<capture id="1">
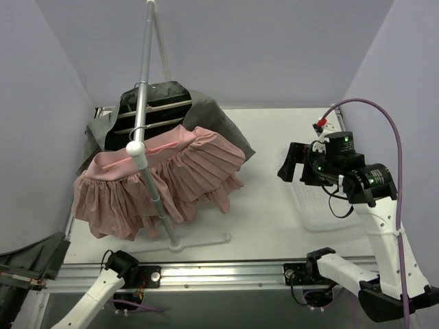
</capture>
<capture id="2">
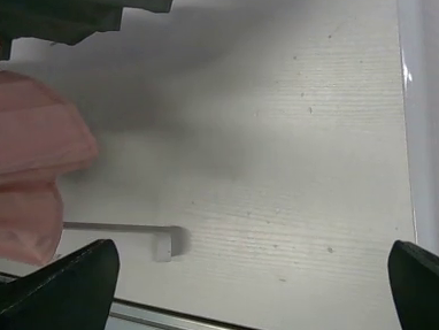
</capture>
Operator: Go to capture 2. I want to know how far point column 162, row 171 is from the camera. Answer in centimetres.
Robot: 49.1 centimeters
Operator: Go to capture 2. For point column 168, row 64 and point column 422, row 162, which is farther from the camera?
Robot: point column 168, row 64
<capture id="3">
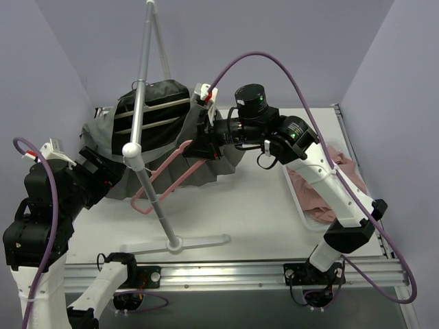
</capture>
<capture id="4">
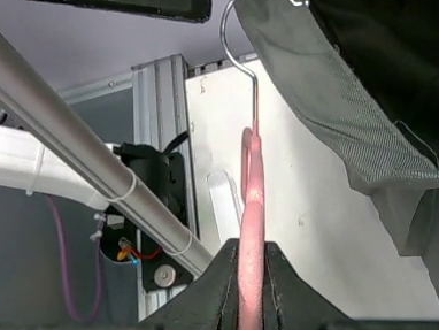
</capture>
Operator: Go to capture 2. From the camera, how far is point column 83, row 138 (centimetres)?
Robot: 29.3 centimeters
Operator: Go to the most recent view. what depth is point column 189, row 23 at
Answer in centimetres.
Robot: 72.7 centimeters
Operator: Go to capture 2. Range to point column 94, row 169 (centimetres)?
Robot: 53.0 centimeters
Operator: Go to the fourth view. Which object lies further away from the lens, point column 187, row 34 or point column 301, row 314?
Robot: point column 187, row 34
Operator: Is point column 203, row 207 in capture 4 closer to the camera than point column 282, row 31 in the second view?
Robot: no
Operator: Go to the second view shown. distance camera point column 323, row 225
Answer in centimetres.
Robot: 42.1 centimeters
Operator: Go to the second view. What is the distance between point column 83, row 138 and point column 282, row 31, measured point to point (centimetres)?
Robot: 22.6 centimeters
